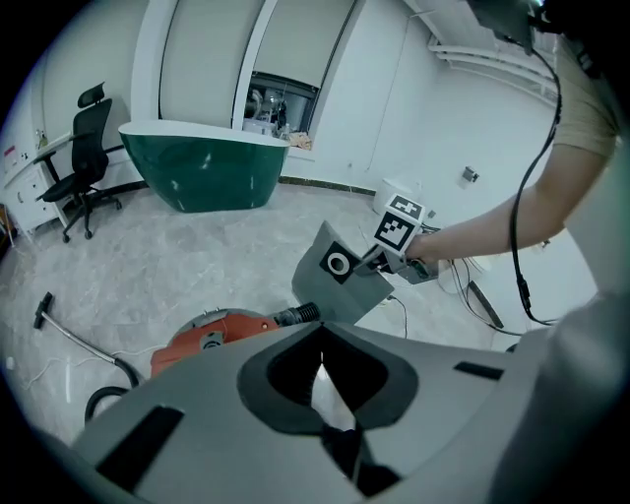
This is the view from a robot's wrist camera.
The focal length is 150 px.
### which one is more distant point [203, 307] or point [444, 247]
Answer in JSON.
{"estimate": "point [203, 307]"}

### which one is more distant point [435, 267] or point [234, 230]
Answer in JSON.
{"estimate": "point [234, 230]"}

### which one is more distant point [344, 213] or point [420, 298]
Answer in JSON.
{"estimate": "point [344, 213]"}

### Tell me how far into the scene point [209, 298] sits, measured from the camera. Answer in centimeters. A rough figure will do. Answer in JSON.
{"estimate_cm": 59}

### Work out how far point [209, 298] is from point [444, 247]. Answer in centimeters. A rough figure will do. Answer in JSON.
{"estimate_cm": 86}

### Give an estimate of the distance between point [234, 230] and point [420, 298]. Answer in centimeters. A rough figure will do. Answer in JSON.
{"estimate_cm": 145}

